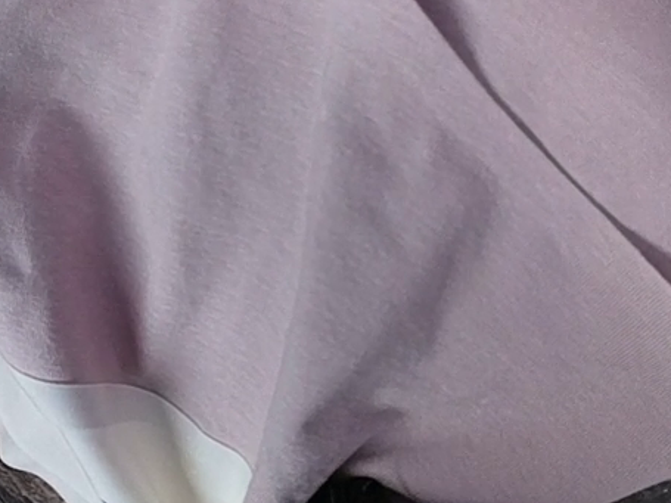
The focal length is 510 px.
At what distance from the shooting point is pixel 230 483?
10.5 centimetres

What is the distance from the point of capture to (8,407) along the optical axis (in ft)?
0.41

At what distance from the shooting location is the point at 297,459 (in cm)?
9.1

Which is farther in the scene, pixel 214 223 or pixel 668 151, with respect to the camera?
pixel 214 223

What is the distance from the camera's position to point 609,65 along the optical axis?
0.203 feet

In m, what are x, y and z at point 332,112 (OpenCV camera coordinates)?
(0.000, -0.022, 0.077)

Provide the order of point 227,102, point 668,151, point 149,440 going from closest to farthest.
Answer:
point 668,151 < point 227,102 < point 149,440

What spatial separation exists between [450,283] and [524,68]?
35 mm

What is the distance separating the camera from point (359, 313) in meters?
0.08

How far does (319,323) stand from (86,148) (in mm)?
55

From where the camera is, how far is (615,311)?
0.07 meters

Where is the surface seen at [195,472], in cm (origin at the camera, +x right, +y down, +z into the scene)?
(-3.3, 5.2, 10.8)

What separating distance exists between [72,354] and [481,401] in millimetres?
73

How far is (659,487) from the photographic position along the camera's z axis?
0.07 metres

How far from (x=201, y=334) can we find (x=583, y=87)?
0.08 m

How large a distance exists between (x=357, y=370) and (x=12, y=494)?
6.38 inches

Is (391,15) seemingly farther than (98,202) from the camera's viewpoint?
No

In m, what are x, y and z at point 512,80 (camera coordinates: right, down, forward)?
(0.025, -0.025, 0.067)

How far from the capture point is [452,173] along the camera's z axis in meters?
0.07

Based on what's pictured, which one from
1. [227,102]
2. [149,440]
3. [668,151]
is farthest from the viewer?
[149,440]

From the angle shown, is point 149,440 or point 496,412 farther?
point 149,440

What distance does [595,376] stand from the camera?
2.85 inches

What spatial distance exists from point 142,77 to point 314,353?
59mm
